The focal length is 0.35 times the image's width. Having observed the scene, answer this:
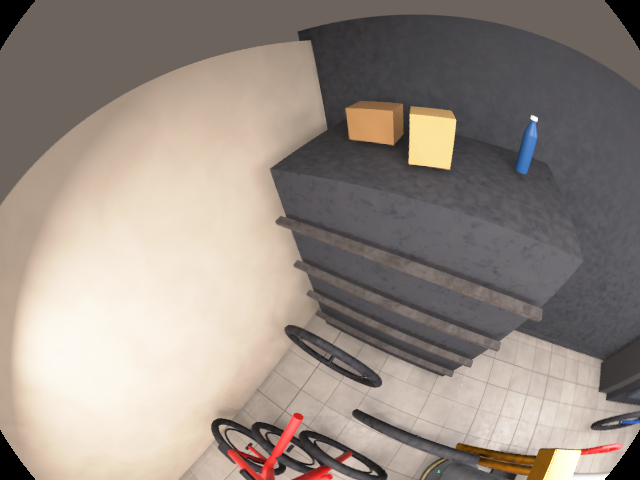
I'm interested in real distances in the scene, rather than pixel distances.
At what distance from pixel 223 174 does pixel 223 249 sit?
0.44 metres

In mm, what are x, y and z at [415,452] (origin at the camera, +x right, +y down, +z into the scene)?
(897, 1997, 1289)

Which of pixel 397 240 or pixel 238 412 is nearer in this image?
pixel 397 240

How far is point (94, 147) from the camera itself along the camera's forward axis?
492mm

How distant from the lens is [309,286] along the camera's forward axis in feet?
7.48

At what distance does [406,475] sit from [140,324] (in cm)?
248.1

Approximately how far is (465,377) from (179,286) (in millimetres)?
2648

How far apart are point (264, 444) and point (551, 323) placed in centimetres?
303.0

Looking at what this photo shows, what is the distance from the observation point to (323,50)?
118.8cm

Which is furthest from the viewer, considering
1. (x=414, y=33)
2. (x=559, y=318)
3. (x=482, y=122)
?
(x=559, y=318)

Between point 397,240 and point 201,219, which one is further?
point 201,219

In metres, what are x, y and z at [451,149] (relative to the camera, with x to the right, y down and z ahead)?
(0.514, -0.354, 0.723)

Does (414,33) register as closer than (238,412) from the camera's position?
Yes

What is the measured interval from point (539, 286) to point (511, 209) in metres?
0.35

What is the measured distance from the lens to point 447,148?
0.73 metres

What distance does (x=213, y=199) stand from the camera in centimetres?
108.5

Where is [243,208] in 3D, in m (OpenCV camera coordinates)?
(-0.457, -0.188, 1.280)

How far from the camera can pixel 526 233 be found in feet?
1.75

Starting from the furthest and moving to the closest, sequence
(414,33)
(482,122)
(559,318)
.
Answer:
(559,318) → (482,122) → (414,33)

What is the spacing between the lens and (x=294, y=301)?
2.12m

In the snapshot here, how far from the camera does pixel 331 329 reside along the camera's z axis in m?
2.42

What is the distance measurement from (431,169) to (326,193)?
482 mm

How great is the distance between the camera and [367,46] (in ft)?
3.38
